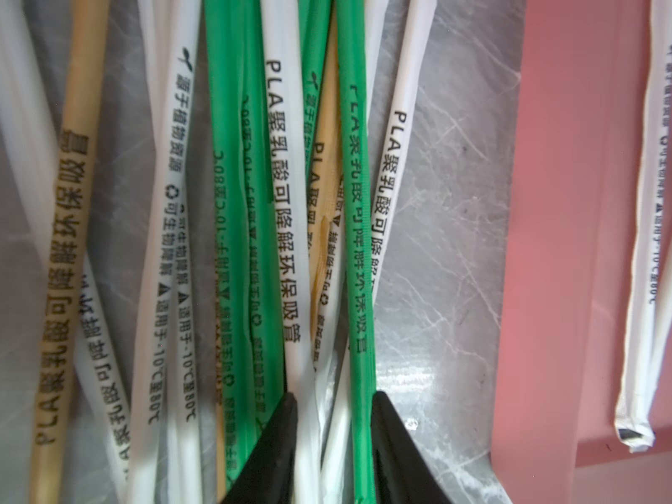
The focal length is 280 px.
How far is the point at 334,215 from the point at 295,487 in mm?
98

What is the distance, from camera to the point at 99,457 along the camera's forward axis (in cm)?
10.5

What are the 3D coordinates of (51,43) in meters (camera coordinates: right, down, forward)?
(-0.090, -0.062, 0.089)

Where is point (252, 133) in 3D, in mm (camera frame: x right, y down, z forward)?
(-29, -39, 98)

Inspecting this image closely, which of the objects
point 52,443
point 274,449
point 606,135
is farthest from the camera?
point 606,135

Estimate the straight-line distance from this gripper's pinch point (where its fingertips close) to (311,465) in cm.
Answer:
3.3

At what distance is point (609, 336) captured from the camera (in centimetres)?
14.3

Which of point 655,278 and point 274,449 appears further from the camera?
point 655,278

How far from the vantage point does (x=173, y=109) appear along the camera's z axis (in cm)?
8.8

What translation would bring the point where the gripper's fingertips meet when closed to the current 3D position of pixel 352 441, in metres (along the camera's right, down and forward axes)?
(0.006, 0.028, 0.028)

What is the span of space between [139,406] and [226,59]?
11.2 cm

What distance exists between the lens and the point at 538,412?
110 mm

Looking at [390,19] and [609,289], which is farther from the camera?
[609,289]

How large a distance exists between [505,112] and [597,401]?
0.481 feet

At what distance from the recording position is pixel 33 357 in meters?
0.098

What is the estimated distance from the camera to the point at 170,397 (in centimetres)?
10.3

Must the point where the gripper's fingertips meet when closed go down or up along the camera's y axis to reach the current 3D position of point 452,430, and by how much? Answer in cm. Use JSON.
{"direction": "down", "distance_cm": 3.0}

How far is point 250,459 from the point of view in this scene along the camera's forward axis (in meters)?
0.066

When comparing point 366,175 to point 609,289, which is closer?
point 366,175

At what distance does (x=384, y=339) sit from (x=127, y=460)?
102mm

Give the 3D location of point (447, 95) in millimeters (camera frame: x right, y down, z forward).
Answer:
(47, -61, 117)

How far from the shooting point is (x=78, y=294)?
0.090 metres

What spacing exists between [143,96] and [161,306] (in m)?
0.066

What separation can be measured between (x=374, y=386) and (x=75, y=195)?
0.118 m

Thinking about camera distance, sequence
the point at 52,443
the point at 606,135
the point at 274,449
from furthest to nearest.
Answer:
the point at 606,135 > the point at 52,443 > the point at 274,449

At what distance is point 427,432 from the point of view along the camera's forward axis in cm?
13.2

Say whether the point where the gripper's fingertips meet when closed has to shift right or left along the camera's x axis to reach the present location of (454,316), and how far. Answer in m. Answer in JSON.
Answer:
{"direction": "right", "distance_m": 0.053}
